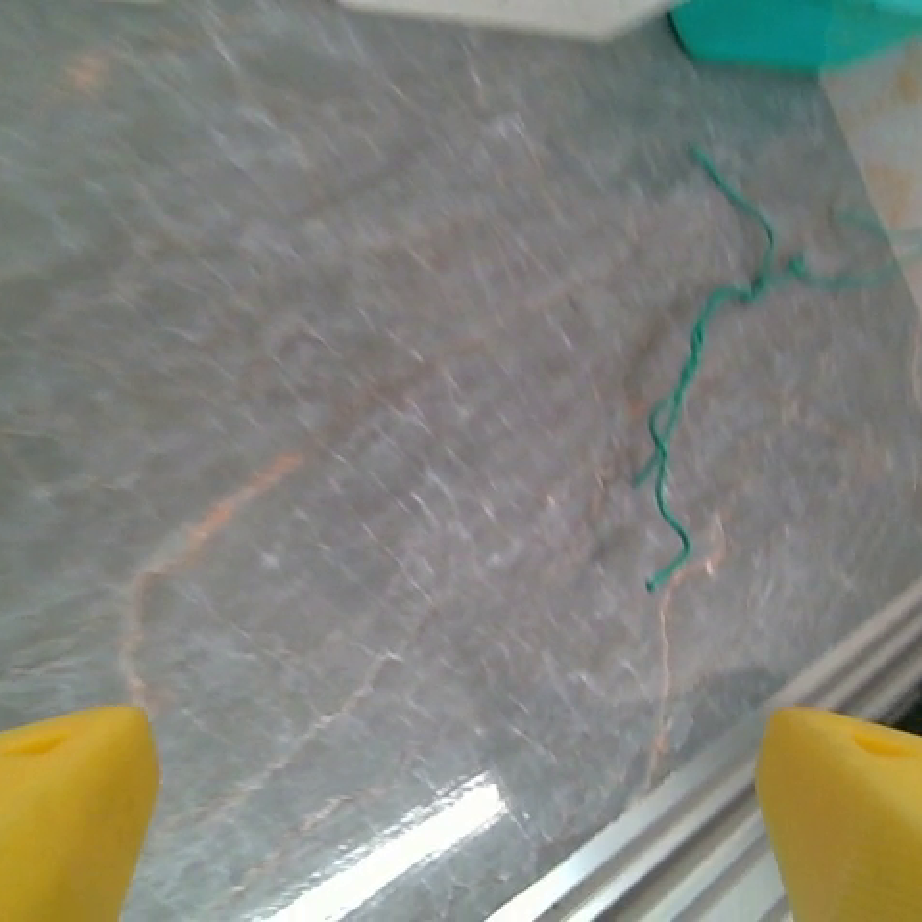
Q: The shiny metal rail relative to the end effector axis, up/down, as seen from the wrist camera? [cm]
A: To bring the jaws onto the shiny metal rail vertically in the wrist view, the gripper should travel 23.2 cm down.
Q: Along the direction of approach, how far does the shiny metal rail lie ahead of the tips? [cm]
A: Moving straight along its axis, the tool tip reaches the level of the shiny metal rail after 15.9 cm.
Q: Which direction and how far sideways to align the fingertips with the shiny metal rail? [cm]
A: Lining my fingers up with the shiny metal rail takes a sideways move of 10.5 cm right.
